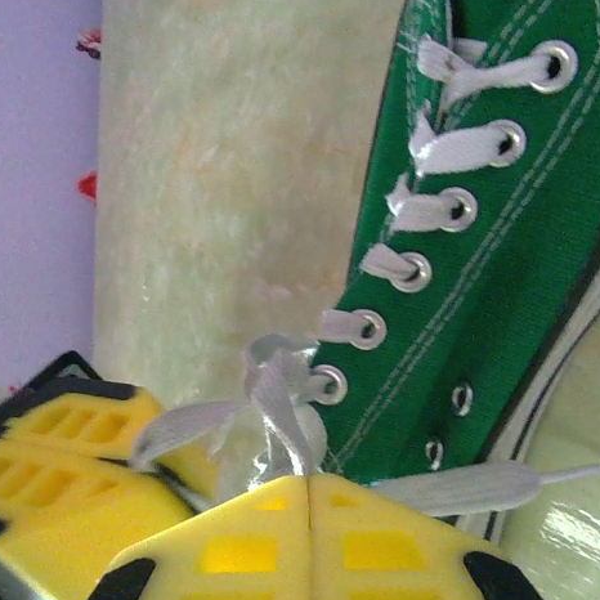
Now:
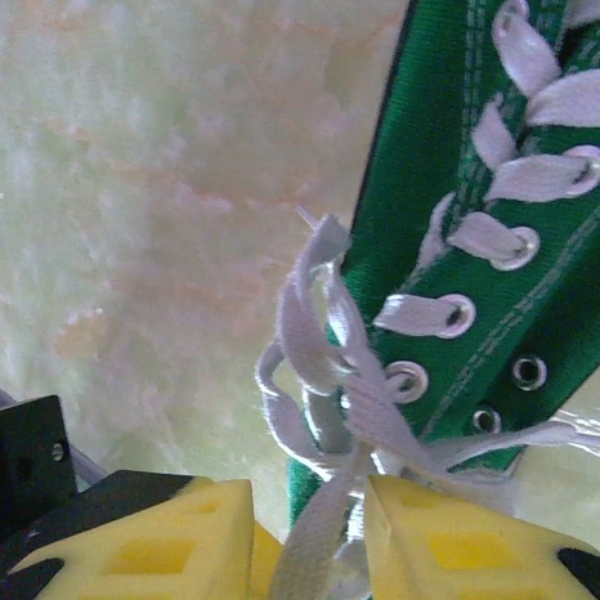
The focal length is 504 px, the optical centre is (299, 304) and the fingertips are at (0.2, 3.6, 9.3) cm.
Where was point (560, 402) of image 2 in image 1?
[487, 434]
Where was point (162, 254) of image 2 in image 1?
[241, 338]
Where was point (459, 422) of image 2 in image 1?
[393, 439]
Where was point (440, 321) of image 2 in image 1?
[355, 332]
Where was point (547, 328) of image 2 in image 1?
[469, 355]
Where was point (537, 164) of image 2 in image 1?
[419, 203]
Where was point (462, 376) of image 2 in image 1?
[386, 390]
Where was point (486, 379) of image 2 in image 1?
[415, 398]
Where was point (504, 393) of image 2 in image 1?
[444, 422]
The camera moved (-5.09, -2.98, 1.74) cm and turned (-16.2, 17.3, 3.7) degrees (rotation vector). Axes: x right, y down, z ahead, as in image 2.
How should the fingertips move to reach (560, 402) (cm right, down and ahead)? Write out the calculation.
Same point in image 1: (487, 434)
Lens distortion: small
With the camera's turn undone = (487, 434) rotated by (16.2, -17.3, -3.7) degrees = (326, 278)
Disparity in x = 326 - 560 = -234 px
Pixels from centre = 326 - 299 = 27 px
Depth = (focal length · move right - pixels from centre · move ahead) / disparity = (504 · (-5.09) - 27 · 1.74) / (-234) = (-2565.36 - 46.98) / (-234) = -2612.34 / (-234) = 11.2 cm
Right of the camera = (x - centre x) · depth / focal length = (560 - 299) · 11.2 / 504 = 5.8 cm
Down from the camera = (y - centre y) · depth / focal length = (402 - 304) · 11.2 / 504 = 2.2 cm
From the fingertips = (right, down, depth) - fingertips = (5.8, 2.2, 11.2) - (0.2, 3.6, 9.3) = (5.6, -1.4, 1.9) cm
Would closing now pinch that exact spot? no
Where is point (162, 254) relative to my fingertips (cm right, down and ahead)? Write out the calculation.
Same point in image 1: (241, 338)
Lens distortion: small
With the camera's turn undone = (241, 338) rotated by (16.2, -17.3, -3.7) degrees = (70, 199)
Disparity in x = 70 - 162 = -92 px
Pixels from centre = 70 - 299 = -229 px
Depth = (focal length · move right - pixels from centre · move ahead) / disparity = (504 · (-5.09) - (-229) · 1.74) / (-92) = (-2565.36 - (-398.46)) / (-92) = -2166.9 / (-92) = 23.6 cm
Right of the camera = (x - centre x) · depth / focal length = (162 - 299) · 23.6 / 504 = -6.4 cm
Down from the camera = (y - centre y) · depth / focal length = (254 - 304) · 23.6 / 504 = -2.3 cm
From the fingertips = (right, down, depth) - fingertips = (-6.4, -2.3, 23.6) - (0.2, 3.6, 9.3) = (-6.6, -5.9, 14.3) cm
Would closing now pinch that exact spot? no
